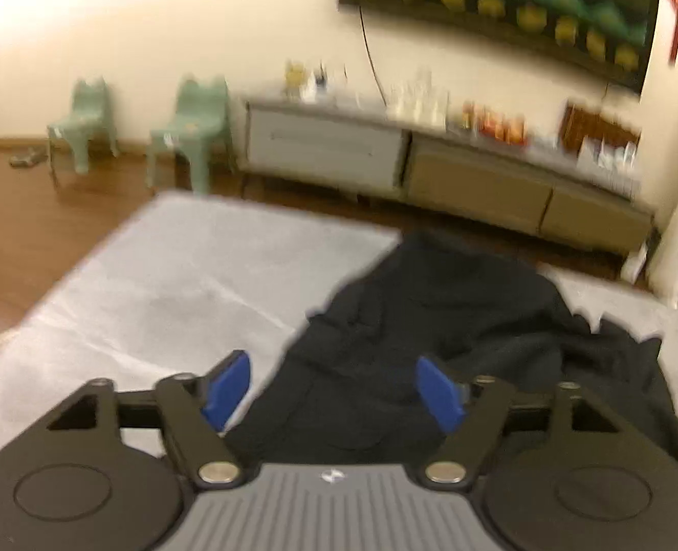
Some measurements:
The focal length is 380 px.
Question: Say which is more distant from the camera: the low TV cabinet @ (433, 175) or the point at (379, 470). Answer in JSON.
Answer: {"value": "low TV cabinet @ (433, 175)"}

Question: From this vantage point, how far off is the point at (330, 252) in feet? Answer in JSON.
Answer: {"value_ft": 1.5}

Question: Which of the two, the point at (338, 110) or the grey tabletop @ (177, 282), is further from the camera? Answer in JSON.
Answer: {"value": "point at (338, 110)"}

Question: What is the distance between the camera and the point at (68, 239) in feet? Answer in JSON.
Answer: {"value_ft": 4.1}

